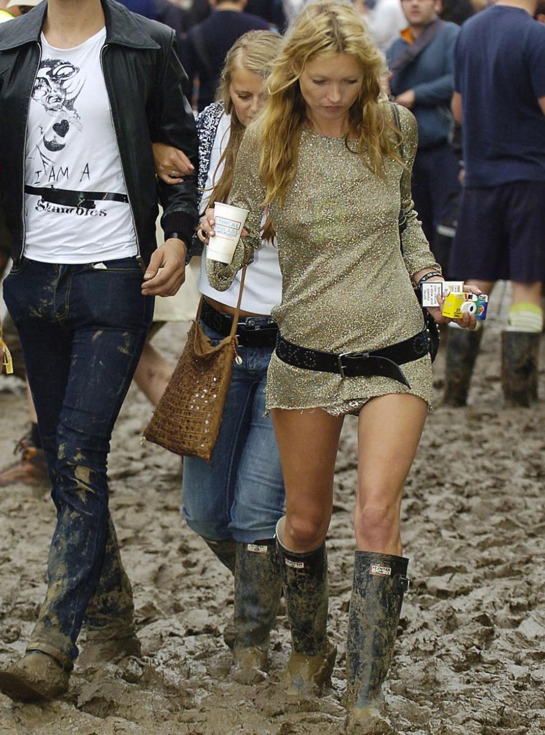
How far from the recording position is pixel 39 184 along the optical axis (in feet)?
23.7

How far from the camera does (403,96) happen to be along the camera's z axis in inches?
606

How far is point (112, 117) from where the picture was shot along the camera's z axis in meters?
7.10

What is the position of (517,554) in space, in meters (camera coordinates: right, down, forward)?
(1.01, 0.77, 9.81)

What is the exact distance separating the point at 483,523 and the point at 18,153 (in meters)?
4.11

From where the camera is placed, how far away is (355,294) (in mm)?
6387

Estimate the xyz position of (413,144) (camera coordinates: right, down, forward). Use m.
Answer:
(0.40, -0.63, 6.70)

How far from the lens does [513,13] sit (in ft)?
43.7

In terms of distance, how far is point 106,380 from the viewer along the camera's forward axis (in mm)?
7203

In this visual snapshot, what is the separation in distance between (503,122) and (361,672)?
25.1ft

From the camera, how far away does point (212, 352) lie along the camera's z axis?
7504 mm

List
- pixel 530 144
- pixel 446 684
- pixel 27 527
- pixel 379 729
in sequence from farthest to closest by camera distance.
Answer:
pixel 530 144, pixel 27 527, pixel 446 684, pixel 379 729

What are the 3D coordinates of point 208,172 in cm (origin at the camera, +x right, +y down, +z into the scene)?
(-21, -64, 779)

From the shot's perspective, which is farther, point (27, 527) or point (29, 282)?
point (27, 527)

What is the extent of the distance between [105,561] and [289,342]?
1378mm

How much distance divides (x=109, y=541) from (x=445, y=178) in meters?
8.31

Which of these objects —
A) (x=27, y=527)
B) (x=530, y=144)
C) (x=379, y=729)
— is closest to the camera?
(x=379, y=729)

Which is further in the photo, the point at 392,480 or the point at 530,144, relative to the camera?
the point at 530,144

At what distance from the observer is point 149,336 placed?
1144cm

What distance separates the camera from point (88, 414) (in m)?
7.18

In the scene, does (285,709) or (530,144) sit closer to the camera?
(285,709)

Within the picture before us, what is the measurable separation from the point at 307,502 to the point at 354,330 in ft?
2.02

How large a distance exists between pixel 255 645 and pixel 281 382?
1406 millimetres
